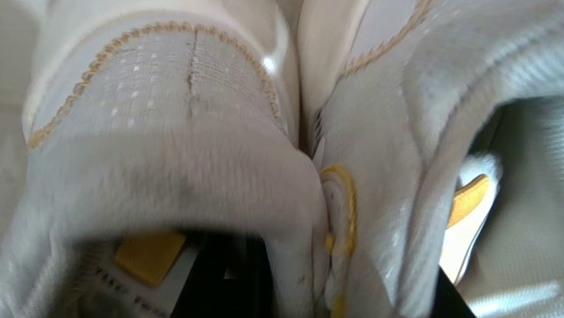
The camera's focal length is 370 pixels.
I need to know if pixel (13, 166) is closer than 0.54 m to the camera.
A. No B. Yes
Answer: B
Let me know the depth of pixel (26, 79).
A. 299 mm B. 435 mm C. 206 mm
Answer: C
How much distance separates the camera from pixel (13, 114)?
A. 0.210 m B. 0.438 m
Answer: A
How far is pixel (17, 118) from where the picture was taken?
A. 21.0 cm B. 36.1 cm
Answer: A
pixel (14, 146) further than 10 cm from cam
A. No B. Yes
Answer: B
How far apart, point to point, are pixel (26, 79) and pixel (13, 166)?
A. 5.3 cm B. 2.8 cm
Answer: A
